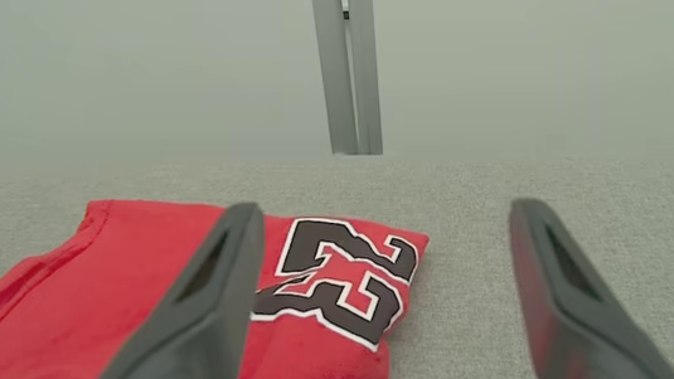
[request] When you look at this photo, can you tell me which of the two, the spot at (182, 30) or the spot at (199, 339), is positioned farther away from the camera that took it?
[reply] The spot at (182, 30).
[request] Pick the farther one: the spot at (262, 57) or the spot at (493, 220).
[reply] The spot at (262, 57).
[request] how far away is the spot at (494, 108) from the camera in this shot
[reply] 81.3 centimeters.
